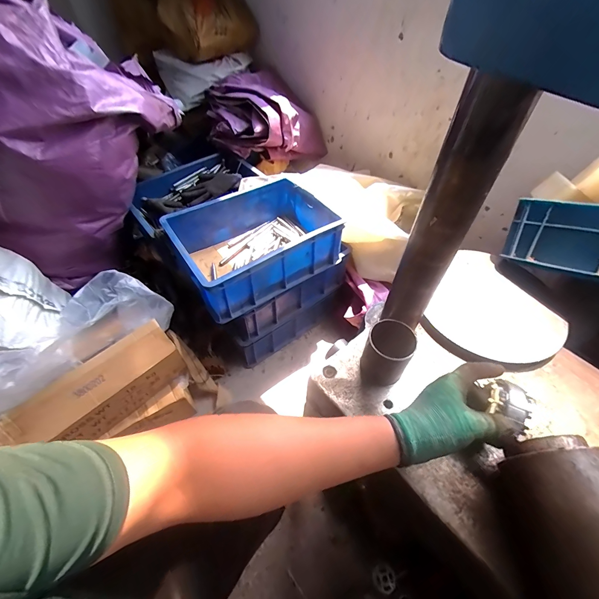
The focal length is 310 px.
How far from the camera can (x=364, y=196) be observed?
0.94 meters

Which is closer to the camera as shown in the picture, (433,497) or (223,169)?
(433,497)

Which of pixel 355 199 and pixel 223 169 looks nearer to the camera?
pixel 355 199

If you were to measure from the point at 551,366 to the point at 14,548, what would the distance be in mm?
680

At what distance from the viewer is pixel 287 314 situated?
945 millimetres

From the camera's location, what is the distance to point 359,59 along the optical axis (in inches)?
36.91

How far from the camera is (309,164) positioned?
1209mm

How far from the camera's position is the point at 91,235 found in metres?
0.82

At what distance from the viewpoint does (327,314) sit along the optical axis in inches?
42.94

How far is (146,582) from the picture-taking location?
1.134 feet

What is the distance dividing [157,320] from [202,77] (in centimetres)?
93.3

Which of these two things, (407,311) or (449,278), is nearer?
(407,311)

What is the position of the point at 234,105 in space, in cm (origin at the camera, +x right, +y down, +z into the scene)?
(-20.5, -61.4, 98.6)

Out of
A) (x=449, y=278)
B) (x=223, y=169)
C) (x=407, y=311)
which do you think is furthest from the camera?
(x=223, y=169)

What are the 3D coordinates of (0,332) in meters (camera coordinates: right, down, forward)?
(-0.647, 0.073, 0.676)

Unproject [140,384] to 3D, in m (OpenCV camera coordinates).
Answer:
(-0.382, 0.204, 0.749)

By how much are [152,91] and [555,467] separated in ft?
3.81

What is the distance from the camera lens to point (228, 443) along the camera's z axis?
0.33 m

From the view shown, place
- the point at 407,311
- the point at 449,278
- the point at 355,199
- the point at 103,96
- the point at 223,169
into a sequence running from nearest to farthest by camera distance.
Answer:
the point at 407,311 → the point at 449,278 → the point at 103,96 → the point at 355,199 → the point at 223,169

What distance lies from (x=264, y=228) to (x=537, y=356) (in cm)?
72.0

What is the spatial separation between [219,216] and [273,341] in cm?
40.3

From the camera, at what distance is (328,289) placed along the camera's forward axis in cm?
99.1

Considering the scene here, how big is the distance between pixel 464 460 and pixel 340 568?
0.48 m
